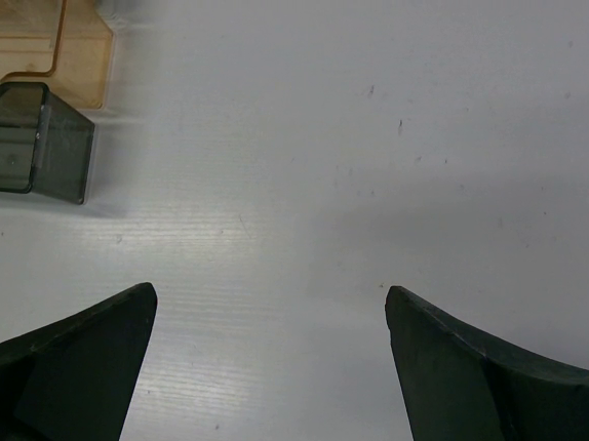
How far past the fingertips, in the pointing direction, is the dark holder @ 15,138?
About 0.208 m.

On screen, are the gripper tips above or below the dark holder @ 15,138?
In the picture, the gripper tips are below the dark holder @ 15,138.

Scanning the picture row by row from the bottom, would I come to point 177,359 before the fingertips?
Yes.

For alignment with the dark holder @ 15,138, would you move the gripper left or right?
Pretty sure it's left.

